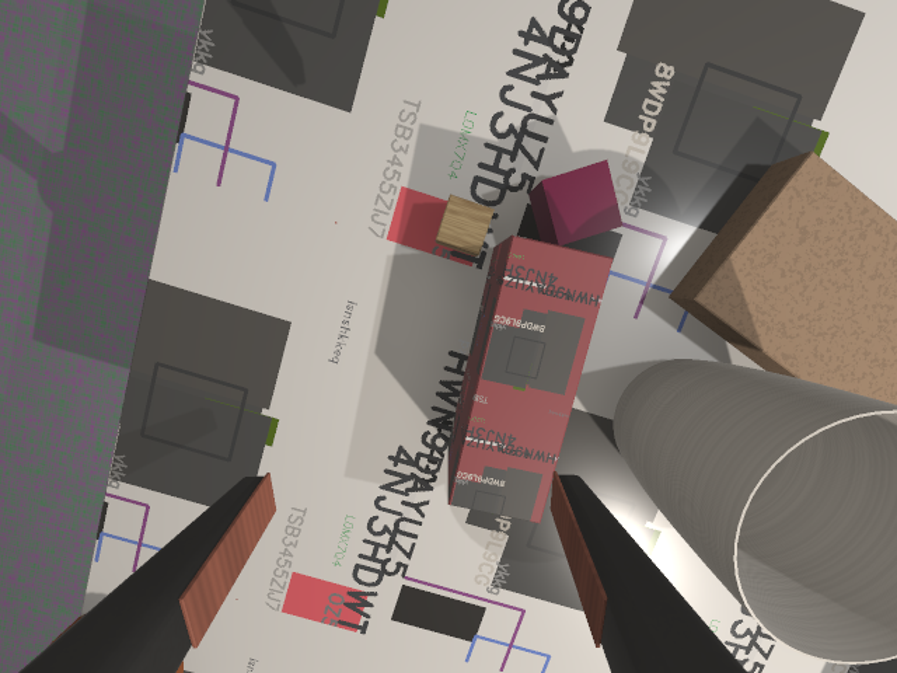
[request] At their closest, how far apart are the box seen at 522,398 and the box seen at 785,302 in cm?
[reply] Approximately 6.8 cm.
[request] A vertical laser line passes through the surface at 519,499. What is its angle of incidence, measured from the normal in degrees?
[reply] Approximately 0 degrees.
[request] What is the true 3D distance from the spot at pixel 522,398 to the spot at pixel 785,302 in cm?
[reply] Approximately 16.9 cm.
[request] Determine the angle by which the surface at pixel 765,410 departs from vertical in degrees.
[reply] Approximately 0 degrees.
